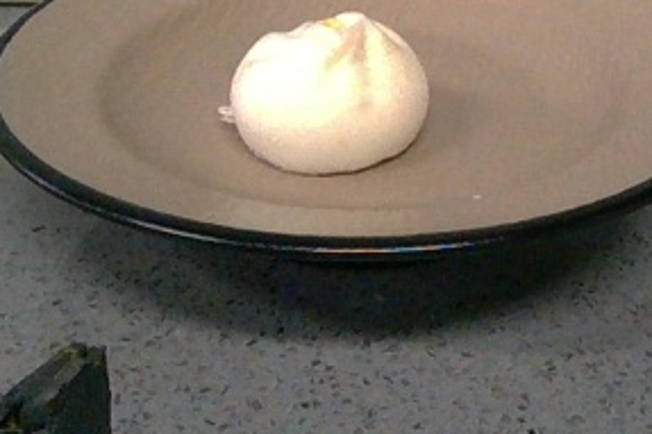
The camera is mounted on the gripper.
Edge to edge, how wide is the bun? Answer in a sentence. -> Edge to edge, the bun spans 2.3 in.
